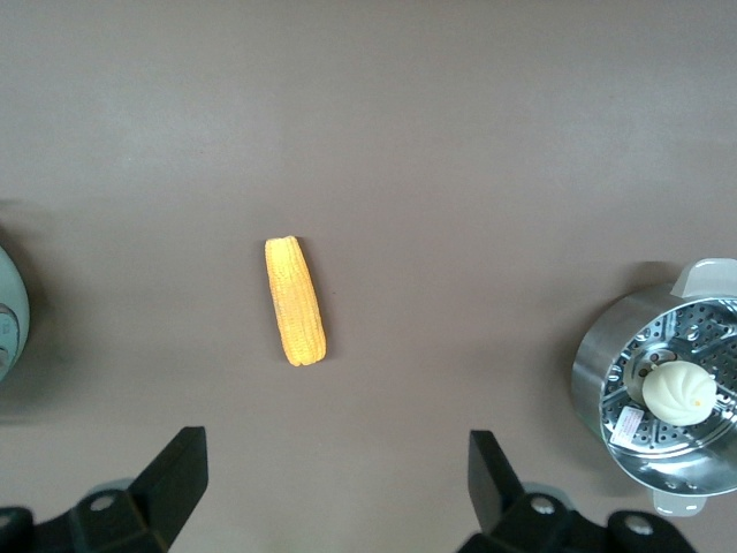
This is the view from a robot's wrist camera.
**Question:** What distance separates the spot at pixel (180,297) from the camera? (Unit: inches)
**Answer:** It's about 21.9 inches away.

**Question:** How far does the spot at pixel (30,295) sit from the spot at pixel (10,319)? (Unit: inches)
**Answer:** That's roughly 2.4 inches.

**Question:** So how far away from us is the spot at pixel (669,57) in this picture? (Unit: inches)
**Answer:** It's 19.5 inches away.

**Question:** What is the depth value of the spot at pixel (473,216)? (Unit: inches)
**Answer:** 21.0 inches.

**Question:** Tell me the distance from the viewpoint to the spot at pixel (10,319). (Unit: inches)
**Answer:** Estimated at 19.7 inches.

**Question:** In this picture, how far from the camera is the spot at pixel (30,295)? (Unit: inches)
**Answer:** 21.7 inches from the camera.

